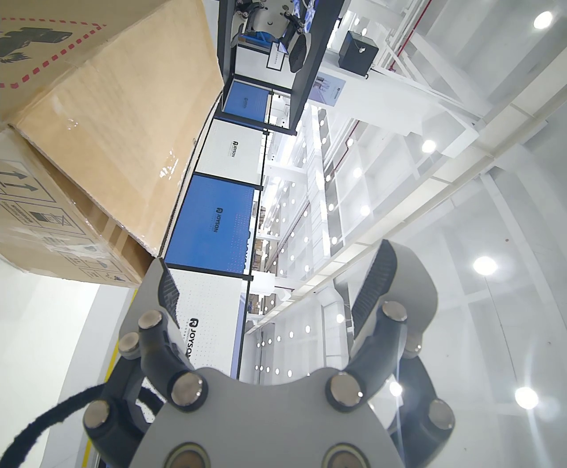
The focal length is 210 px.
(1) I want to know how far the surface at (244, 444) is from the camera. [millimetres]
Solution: ~62 millimetres
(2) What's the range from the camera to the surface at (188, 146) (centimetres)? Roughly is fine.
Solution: ~24 centimetres
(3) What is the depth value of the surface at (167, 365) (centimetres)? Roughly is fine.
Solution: ~7 centimetres
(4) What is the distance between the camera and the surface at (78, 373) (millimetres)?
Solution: ~1402 millimetres
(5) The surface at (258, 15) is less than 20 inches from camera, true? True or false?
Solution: true
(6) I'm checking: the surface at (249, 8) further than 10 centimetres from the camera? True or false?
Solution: true
